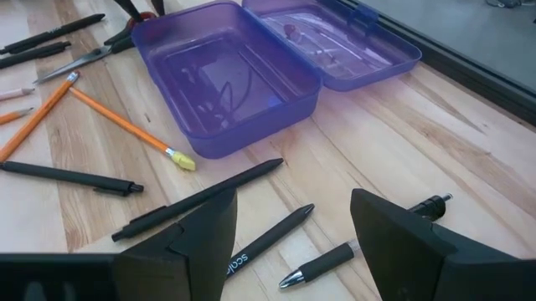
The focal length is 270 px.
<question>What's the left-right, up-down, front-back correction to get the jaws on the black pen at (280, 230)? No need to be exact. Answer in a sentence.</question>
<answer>The move is 0 inches left, 3 inches down and 3 inches forward.</answer>
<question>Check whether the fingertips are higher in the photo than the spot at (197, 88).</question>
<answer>No.</answer>
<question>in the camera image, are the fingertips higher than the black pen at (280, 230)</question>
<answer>Yes.</answer>
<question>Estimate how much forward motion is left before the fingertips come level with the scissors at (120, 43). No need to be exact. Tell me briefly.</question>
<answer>Roughly 11 inches.</answer>
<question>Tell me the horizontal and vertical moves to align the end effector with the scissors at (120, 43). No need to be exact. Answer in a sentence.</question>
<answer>Translate 8 inches left and 3 inches up.</answer>
